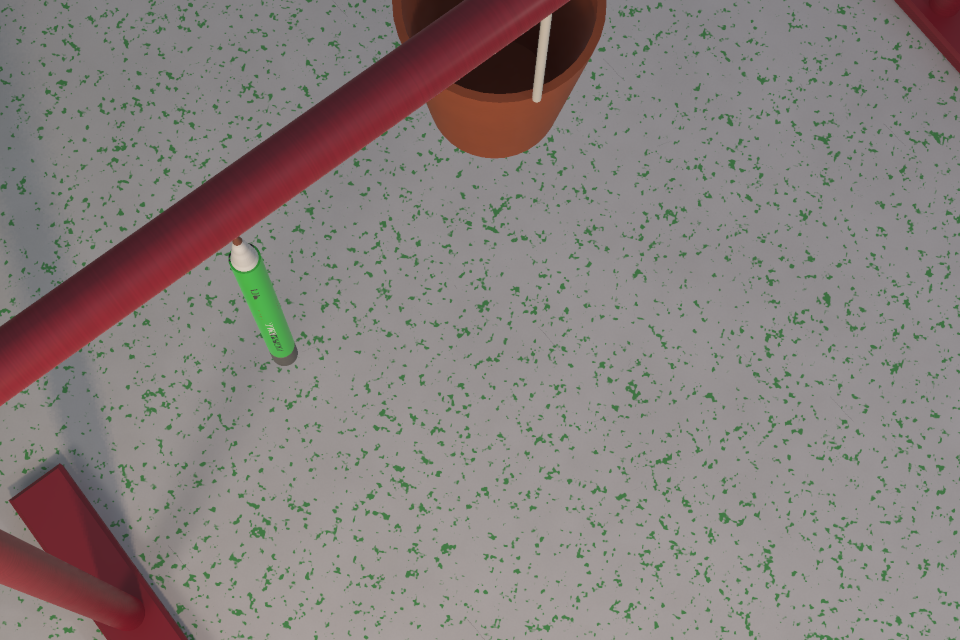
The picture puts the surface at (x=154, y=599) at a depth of eighty-one centimetres.
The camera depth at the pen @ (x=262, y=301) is fifty-two centimetres.
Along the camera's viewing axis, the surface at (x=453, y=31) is forty-five centimetres out.
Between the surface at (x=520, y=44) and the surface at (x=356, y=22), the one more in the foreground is the surface at (x=520, y=44).
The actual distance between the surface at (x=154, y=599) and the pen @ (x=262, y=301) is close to thirty-three centimetres.
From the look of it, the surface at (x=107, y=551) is eighty-one centimetres from the camera.
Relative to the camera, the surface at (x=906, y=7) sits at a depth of ninety centimetres.
